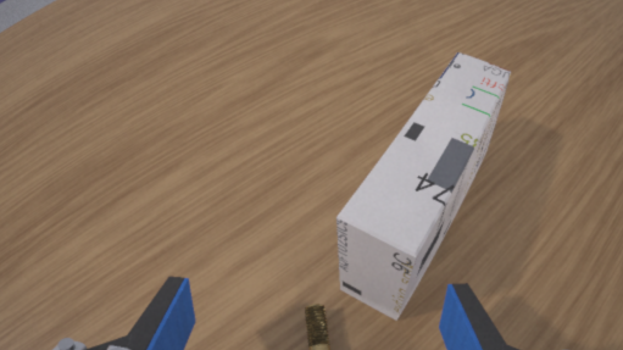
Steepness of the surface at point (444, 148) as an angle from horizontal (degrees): 0°
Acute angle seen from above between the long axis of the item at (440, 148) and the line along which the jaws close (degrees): 57°
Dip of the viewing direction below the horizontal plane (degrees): 50°
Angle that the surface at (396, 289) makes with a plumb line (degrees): 0°
